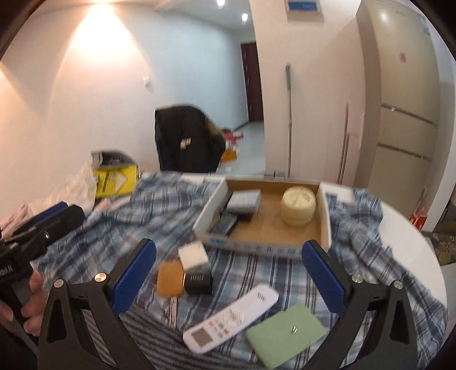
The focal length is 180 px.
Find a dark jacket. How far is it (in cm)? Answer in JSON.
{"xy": [185, 137], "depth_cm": 146.5}
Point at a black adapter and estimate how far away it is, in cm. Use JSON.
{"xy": [199, 283], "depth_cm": 22.9}
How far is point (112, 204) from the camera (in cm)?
48.2
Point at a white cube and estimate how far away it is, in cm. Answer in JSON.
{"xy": [193, 254], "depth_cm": 28.6}
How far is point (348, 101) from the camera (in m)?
1.066
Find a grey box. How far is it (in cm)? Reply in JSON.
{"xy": [244, 200], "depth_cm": 36.4}
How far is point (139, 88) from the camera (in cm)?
157.0
